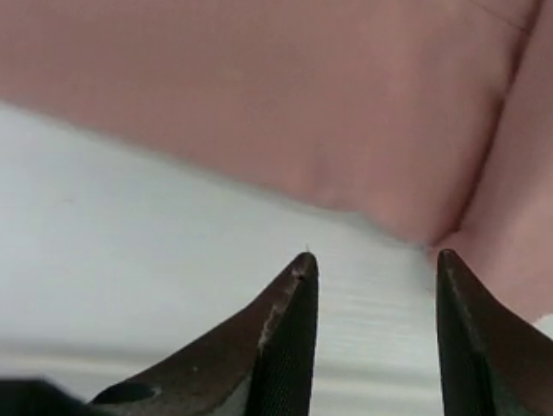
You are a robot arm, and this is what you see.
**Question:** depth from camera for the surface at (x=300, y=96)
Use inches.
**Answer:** 9.1 inches

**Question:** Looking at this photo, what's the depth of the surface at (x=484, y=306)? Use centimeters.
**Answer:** 10.7 centimeters

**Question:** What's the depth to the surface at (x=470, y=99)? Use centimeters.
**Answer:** 22.1 centimeters

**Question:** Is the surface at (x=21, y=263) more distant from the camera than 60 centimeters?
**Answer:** no

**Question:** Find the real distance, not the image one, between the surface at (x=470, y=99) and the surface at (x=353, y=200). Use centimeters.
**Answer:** 5.6 centimeters

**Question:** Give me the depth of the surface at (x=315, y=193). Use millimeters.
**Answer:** 243 millimeters

